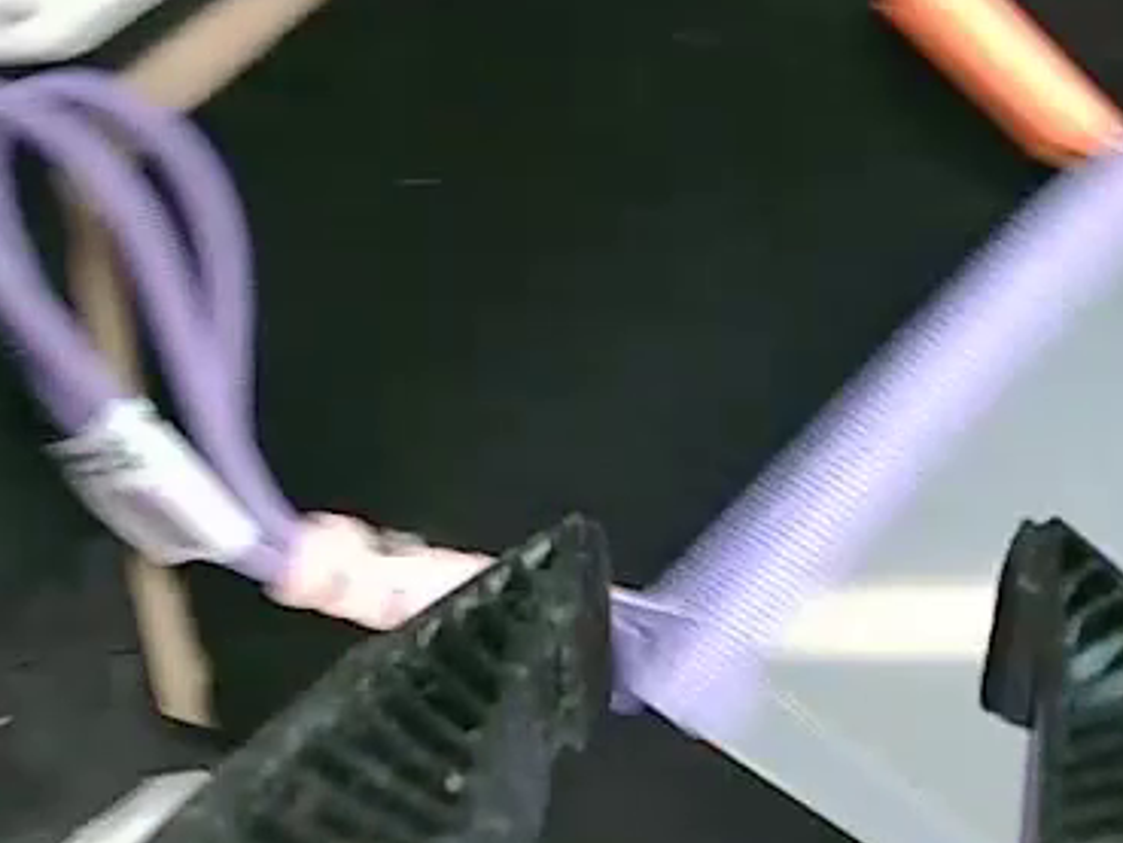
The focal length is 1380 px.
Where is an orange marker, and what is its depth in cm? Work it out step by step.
Location: (948, 4)
Opposite edges: (965, 90), (1034, 21)
Size in pixels = √((1034 - 965)² + (90 - 21)²) = 98 px
Physical size ≈ 1.5 cm
Distance from the camera = focal length × physical size / size in pixels = 1380 × 1.5 / 98 = 21.1 cm
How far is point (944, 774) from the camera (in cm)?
25.2
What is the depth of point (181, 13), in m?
0.22
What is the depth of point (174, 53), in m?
0.22
